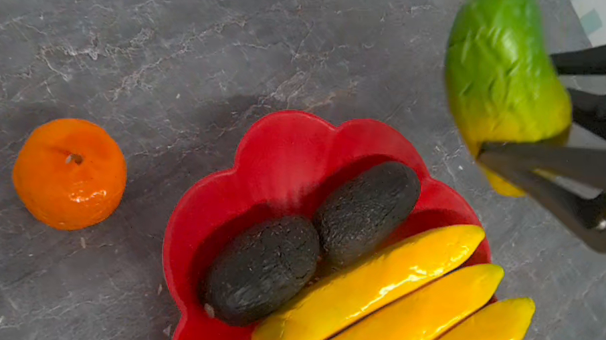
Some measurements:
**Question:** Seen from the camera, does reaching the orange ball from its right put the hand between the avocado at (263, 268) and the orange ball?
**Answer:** yes

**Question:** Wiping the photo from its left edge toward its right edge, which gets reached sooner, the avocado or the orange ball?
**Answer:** the orange ball

